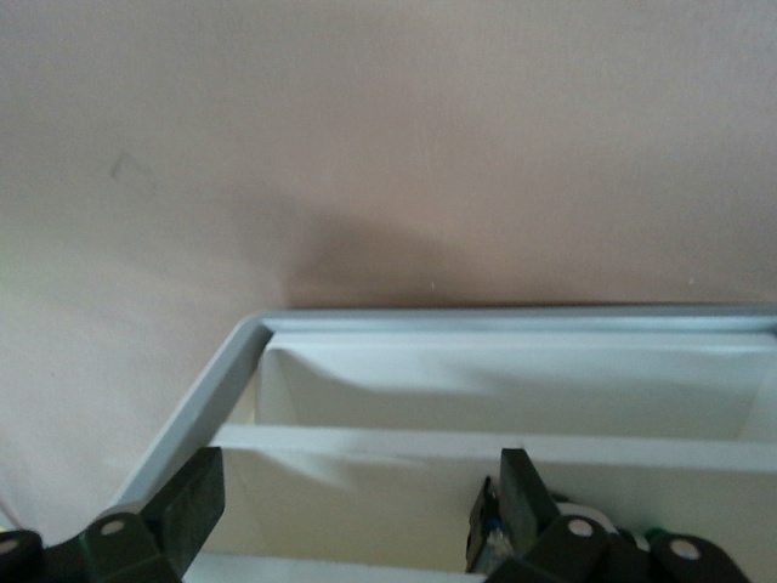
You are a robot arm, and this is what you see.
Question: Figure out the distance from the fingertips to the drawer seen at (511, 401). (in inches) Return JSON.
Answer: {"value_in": 4.5}

